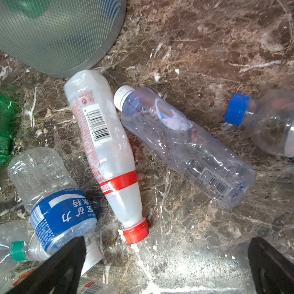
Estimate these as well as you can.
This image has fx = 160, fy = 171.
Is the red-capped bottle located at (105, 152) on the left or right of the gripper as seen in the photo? My answer: left.
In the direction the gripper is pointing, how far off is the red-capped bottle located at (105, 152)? I'd say 10.7cm.
